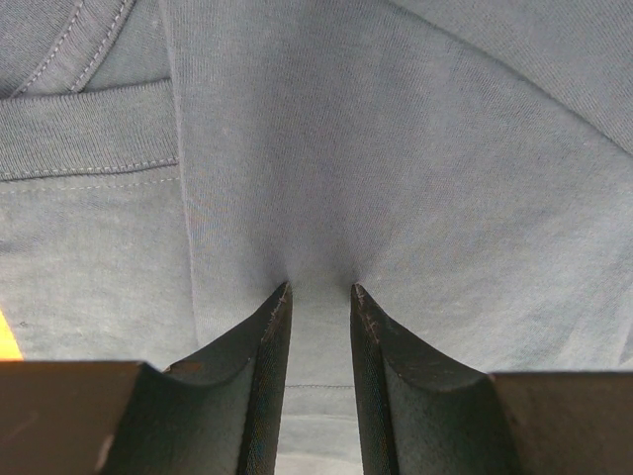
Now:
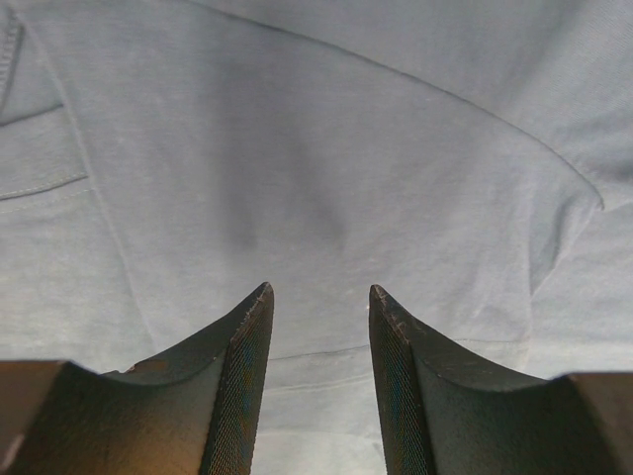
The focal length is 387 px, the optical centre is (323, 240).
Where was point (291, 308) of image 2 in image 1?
hidden
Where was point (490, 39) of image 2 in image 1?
out of view
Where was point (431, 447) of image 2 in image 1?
on the gripper
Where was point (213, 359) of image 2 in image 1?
on the gripper
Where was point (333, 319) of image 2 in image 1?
hidden
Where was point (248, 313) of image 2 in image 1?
on the gripper
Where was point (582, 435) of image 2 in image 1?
on the gripper
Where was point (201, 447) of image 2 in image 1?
on the gripper
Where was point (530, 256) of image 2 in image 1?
out of view
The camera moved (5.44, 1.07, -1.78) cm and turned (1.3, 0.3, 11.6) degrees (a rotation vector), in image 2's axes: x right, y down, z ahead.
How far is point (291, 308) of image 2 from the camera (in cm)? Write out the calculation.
Match in image 1: hidden, so can't triangulate
Depth by eye ≈ 19.2 cm
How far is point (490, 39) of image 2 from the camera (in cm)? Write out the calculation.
Match in image 1: out of view, so can't triangulate
Depth by eye ≈ 14.0 cm
